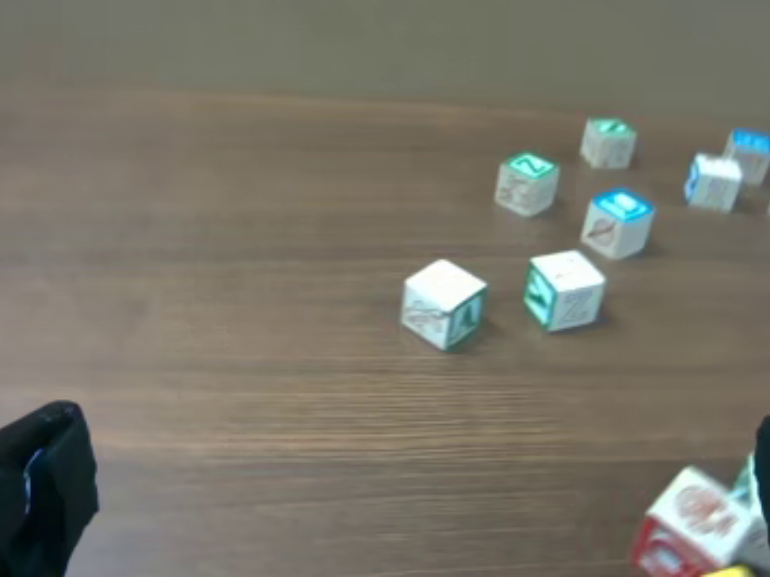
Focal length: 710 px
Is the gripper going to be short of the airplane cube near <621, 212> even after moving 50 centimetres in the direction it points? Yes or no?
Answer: No.
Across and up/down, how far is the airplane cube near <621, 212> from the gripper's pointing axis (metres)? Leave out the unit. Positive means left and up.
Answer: [-0.112, -0.131]
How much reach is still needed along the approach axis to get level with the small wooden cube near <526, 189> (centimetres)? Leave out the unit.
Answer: 34.9
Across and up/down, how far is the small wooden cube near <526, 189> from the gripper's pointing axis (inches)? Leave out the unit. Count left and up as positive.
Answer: [-2.2, -5.2]
